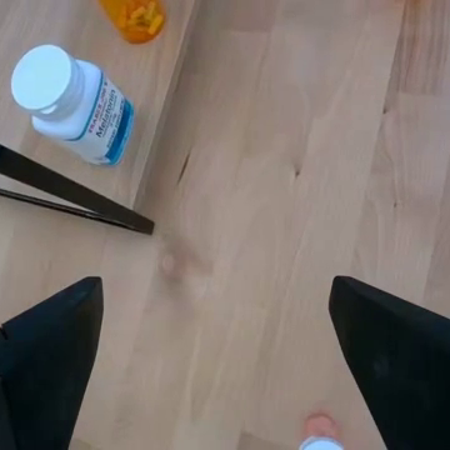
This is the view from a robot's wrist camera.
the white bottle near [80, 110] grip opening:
5 cm
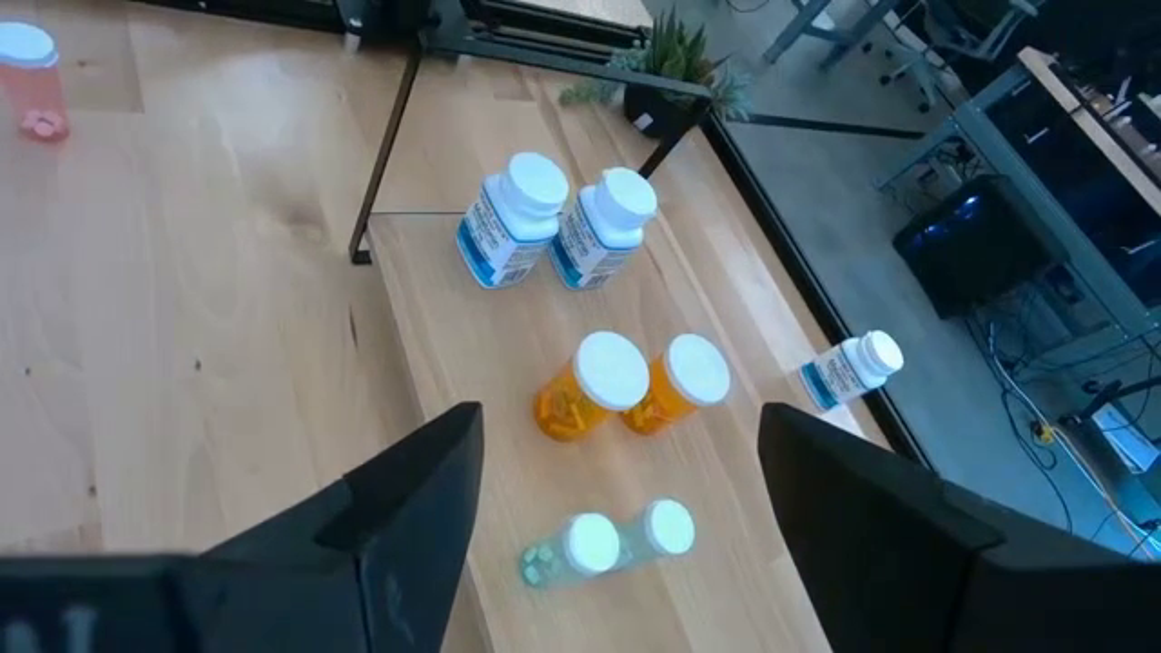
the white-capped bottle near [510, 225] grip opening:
5 cm
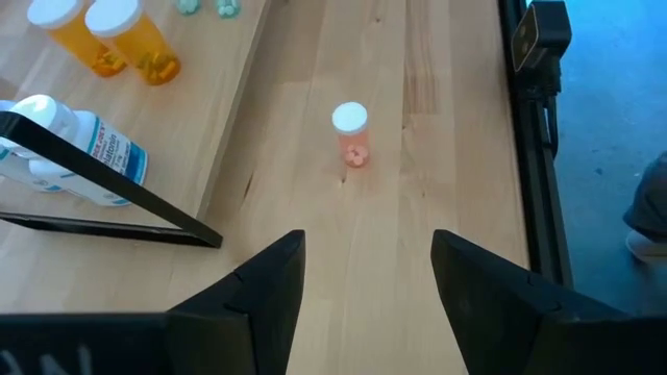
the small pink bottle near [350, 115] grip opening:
2 cm
